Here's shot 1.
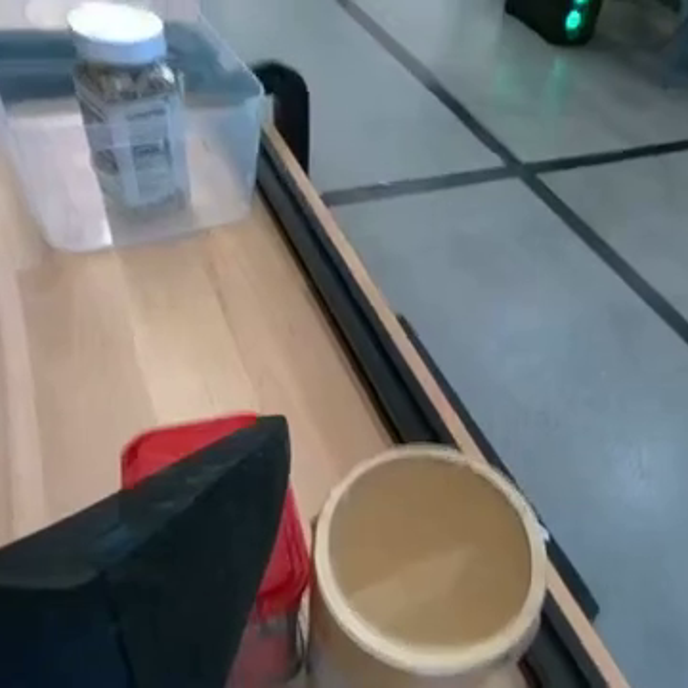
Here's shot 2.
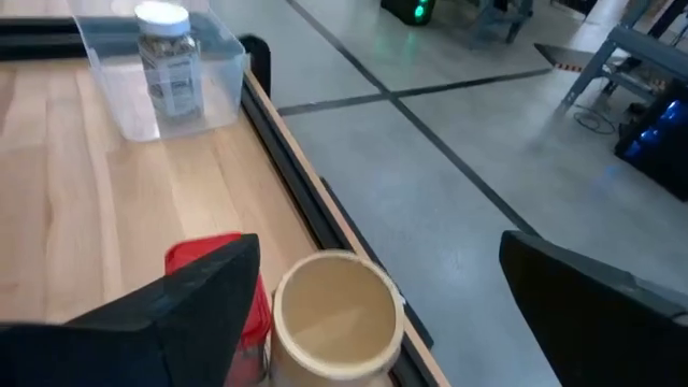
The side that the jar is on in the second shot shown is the left.
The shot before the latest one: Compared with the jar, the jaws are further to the right in the image.
